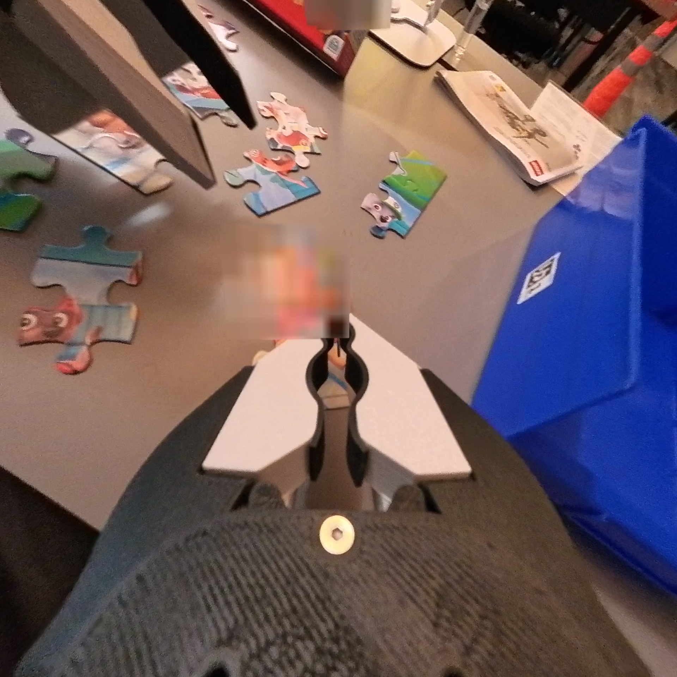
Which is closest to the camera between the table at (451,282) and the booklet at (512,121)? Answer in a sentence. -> Measured from the camera, the closer of the table at (451,282) and the booklet at (512,121) is the table.
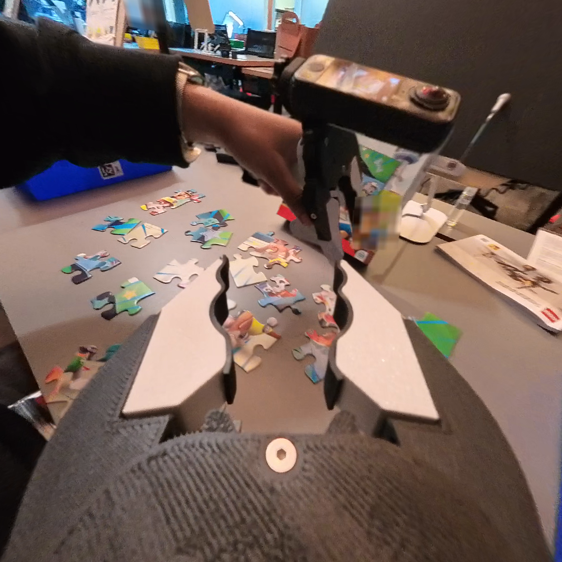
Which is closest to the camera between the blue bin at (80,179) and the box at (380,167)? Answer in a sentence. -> Measured from the camera, the closer of the blue bin at (80,179) and the box at (380,167) is the box.
